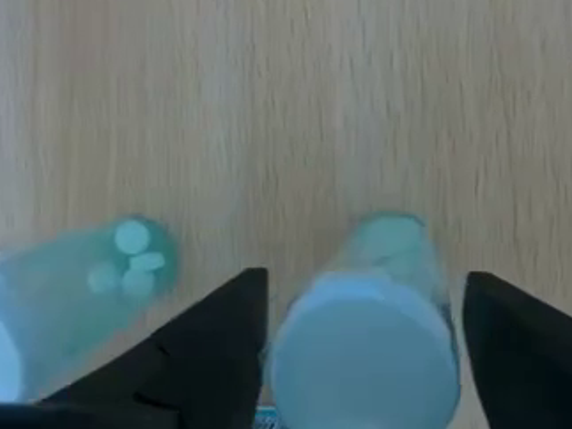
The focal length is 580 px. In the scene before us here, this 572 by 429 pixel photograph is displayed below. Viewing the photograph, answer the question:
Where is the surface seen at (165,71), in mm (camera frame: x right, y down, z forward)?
(-29, -35, 139)

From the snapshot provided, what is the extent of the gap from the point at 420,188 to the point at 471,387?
0.051 metres

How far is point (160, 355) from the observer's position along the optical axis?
0.072 metres

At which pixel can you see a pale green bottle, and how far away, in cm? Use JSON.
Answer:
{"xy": [363, 353], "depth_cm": 7.7}

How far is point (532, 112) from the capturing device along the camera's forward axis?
0.399 ft

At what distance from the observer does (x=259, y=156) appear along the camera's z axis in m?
0.139

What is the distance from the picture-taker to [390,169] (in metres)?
0.132

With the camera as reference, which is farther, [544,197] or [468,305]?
[544,197]

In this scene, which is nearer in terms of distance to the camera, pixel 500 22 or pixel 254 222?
pixel 500 22

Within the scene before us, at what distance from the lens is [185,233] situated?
0.148m

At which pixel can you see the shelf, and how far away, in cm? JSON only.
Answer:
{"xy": [275, 70], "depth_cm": 13.3}

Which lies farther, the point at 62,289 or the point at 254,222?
the point at 254,222

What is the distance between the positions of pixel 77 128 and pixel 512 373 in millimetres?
118

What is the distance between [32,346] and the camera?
9.4cm

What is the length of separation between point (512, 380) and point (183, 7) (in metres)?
0.107

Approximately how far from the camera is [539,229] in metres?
0.126

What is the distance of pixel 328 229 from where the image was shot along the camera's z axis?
5.45 inches

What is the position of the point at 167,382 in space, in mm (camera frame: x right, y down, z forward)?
(-13, 19, 66)
